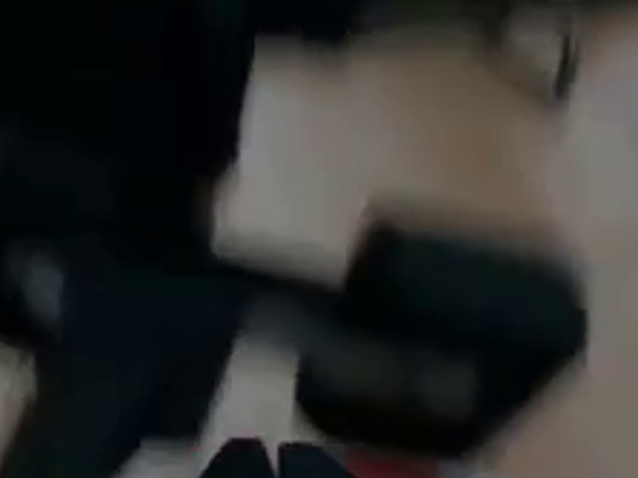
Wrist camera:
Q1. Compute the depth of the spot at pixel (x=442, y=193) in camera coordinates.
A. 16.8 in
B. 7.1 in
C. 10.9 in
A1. A

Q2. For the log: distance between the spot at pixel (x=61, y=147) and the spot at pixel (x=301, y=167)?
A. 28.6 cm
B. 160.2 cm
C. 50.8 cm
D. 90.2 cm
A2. A

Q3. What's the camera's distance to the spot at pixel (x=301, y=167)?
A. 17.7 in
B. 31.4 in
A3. A

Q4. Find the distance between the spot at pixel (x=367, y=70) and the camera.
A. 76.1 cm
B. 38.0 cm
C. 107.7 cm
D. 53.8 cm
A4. D

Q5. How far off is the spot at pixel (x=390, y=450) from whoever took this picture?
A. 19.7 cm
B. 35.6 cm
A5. A

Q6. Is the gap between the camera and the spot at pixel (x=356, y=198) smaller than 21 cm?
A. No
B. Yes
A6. A

